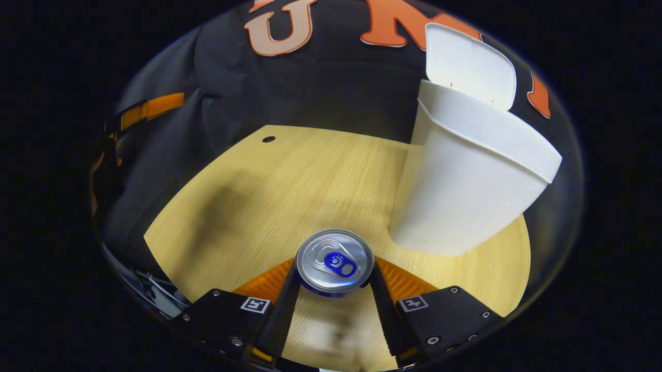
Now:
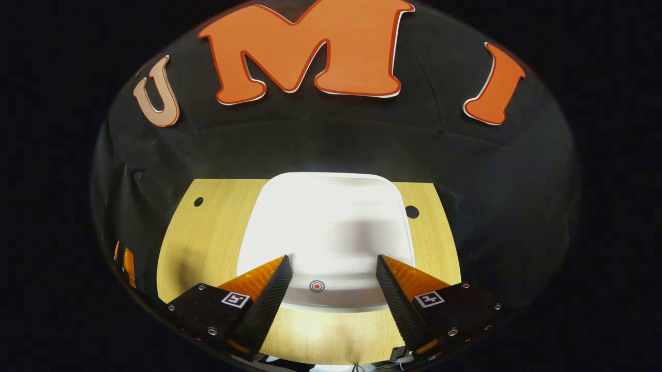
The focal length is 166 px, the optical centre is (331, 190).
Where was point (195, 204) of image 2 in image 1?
[264, 141]
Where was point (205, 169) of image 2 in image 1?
[288, 110]
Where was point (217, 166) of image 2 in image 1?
[309, 108]
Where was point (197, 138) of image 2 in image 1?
[308, 73]
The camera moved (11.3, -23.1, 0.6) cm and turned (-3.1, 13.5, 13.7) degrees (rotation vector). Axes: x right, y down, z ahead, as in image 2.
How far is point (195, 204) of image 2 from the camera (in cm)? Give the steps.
Same point in image 1: (264, 141)
Lens distortion: too large to triangulate
Depth: about 49.8 cm
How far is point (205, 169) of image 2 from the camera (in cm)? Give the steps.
Same point in image 1: (288, 110)
Lens distortion: too large to triangulate
Depth: about 48.8 cm
